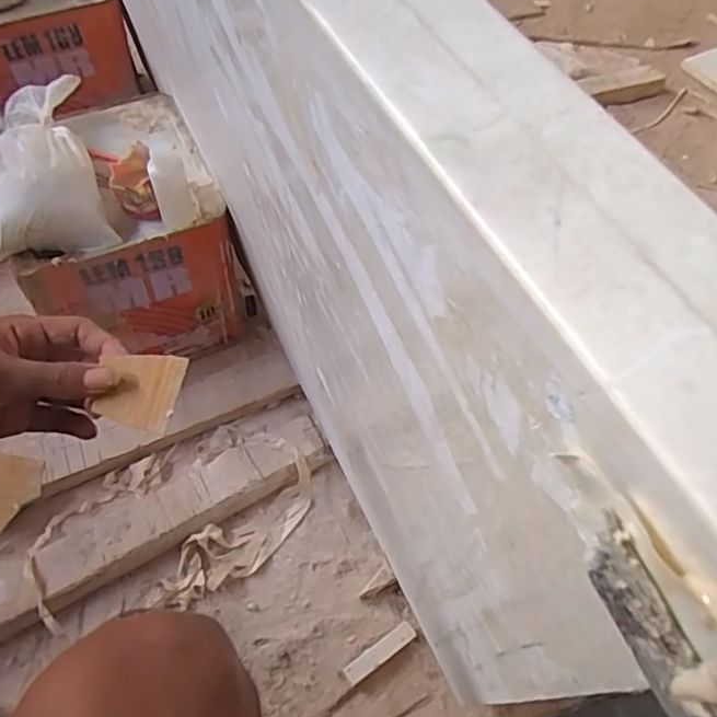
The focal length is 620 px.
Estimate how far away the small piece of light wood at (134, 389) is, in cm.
35.5
